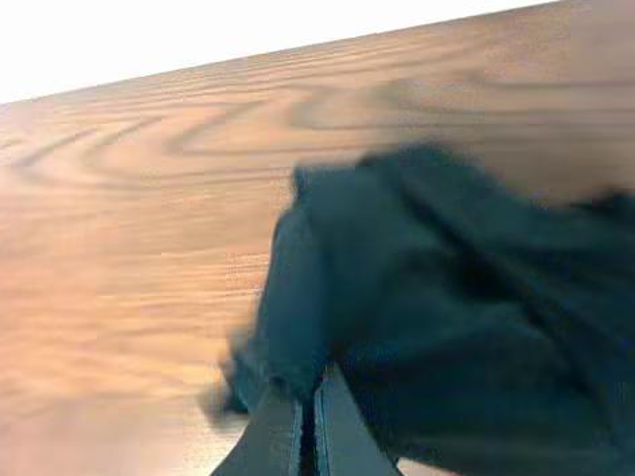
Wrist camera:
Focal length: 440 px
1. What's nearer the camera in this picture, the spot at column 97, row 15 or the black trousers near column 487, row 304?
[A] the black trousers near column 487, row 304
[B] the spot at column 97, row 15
A
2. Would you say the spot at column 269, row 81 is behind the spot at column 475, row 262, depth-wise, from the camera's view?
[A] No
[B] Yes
B
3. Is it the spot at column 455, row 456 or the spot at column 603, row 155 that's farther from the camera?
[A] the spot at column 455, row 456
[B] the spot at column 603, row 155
B
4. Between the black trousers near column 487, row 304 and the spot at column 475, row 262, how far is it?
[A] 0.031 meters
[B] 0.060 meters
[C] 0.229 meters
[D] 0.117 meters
A
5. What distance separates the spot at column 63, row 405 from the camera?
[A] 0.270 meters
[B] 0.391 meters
B
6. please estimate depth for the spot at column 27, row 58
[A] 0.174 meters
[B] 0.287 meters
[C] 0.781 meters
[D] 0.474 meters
D
